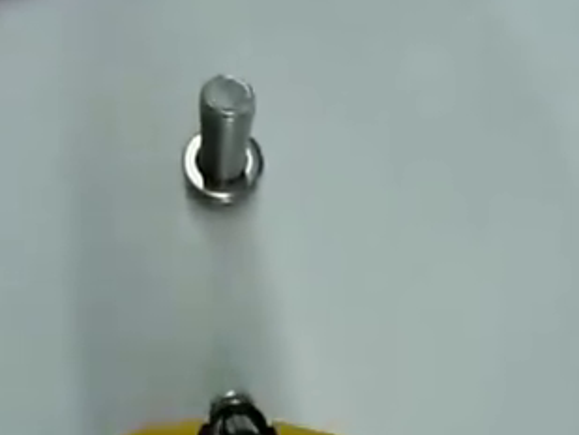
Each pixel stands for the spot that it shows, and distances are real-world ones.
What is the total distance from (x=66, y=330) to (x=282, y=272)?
9.9 cm

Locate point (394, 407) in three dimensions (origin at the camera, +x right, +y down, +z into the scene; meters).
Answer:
(0.051, 0.085, 0.164)

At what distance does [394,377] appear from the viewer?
169 mm

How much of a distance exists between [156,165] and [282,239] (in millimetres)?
69

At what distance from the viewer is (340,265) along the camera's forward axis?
183mm

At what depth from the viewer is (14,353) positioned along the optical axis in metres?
0.14

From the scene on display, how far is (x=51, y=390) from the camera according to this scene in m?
0.14

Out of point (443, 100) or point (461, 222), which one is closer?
point (461, 222)

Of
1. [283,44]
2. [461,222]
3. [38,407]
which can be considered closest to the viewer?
[38,407]

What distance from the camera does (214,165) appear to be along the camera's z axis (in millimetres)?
159

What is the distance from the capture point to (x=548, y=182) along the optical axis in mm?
237

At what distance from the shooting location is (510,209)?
0.22m

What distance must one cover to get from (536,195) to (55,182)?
285 mm

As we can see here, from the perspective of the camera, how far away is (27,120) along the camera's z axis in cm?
17.9

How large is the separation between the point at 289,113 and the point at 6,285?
167 mm

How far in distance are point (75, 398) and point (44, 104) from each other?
157 millimetres

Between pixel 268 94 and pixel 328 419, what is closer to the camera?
pixel 328 419

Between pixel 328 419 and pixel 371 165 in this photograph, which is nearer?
pixel 328 419

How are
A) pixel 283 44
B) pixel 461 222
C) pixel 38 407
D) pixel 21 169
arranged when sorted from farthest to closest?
pixel 283 44, pixel 461 222, pixel 21 169, pixel 38 407

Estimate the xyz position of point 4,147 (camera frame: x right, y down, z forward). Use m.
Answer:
(-0.149, -0.042, 0.171)

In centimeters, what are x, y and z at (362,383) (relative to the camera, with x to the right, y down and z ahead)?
(3.5, 7.2, 16.5)

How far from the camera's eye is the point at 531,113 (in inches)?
10.20

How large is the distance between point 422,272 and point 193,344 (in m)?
0.11
